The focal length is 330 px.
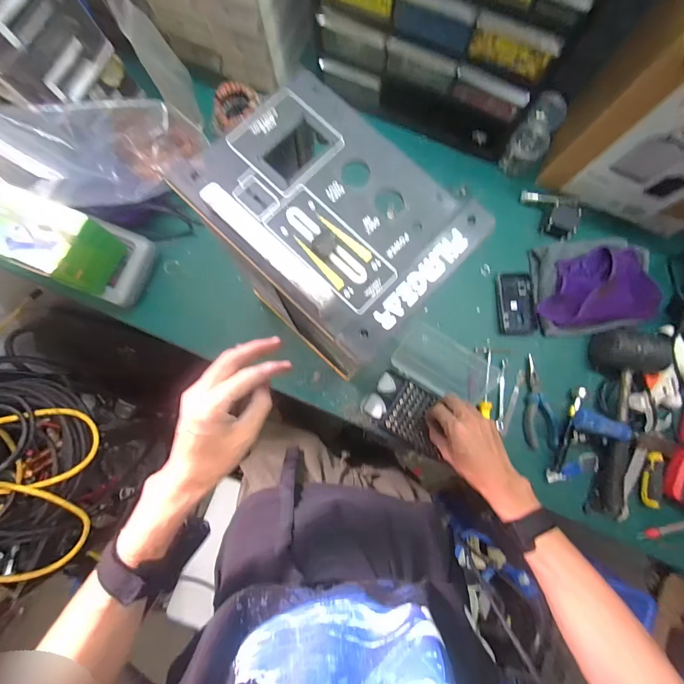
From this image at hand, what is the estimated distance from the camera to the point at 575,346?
0.60 meters

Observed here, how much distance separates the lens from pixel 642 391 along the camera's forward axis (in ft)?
1.83

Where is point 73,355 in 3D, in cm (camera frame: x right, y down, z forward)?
(-79.9, 3.9, 99.4)

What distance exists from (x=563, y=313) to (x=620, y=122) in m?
0.29

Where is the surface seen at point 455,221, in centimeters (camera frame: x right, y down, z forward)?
(9.0, -9.5, 26.4)

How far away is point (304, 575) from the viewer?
35.1 cm

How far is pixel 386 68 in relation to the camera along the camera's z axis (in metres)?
0.55

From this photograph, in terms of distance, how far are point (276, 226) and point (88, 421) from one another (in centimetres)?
67.1

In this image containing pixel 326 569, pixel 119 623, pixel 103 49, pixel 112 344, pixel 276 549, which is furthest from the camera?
pixel 112 344

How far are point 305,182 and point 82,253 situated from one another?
44.0 cm

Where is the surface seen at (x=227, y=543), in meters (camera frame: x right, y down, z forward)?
(-0.157, 0.276, 0.458)

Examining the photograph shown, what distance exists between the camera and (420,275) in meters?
0.26

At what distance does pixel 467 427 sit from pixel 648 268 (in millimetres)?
454

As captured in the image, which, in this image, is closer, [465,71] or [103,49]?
[465,71]

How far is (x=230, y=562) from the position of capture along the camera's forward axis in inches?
16.57

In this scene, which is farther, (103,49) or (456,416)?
(103,49)

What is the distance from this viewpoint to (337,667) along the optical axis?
23.5 centimetres

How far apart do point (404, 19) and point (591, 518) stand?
83.6cm

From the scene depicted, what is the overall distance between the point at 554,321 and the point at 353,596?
1.786 feet

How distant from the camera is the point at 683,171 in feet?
1.53

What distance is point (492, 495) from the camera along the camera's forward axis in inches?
17.05

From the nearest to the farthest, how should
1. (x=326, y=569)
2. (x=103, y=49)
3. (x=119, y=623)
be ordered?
(x=119, y=623), (x=326, y=569), (x=103, y=49)

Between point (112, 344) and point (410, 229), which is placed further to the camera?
point (112, 344)
